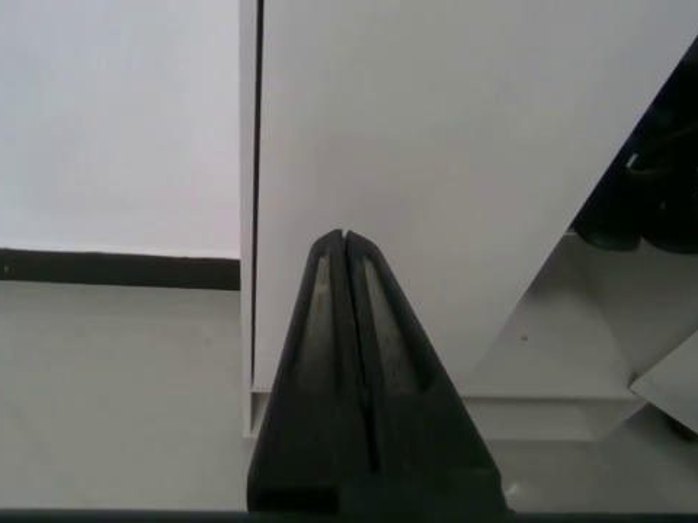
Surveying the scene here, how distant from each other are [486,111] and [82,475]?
19.53 inches

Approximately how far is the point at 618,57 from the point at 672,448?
1.830 ft

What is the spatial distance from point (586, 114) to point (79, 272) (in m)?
0.568

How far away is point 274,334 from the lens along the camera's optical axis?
36.9 cm

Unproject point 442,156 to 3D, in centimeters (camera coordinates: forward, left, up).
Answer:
(26.9, -5.1, 5.9)

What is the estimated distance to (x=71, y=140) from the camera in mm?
464

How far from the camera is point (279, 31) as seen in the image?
212mm

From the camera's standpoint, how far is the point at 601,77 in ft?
0.798

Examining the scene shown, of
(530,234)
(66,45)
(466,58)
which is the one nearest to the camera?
(466,58)

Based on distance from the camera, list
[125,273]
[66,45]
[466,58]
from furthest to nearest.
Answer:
[125,273], [66,45], [466,58]

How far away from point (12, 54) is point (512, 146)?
1.450 feet

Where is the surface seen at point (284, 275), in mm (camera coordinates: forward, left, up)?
(323, 46, -9)

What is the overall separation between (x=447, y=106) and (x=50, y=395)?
51.2cm

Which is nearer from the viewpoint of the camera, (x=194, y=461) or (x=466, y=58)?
(x=466, y=58)

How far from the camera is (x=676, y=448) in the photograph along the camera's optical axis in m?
0.604

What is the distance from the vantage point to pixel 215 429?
506 millimetres

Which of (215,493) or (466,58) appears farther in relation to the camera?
(215,493)

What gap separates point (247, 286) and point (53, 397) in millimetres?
338

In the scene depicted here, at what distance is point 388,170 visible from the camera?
0.272m

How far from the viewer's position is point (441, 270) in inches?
13.06

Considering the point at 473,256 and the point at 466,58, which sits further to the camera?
the point at 473,256

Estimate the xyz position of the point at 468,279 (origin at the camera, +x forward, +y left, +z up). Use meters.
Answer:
(0.340, -0.083, -0.013)

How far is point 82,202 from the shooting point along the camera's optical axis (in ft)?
1.677
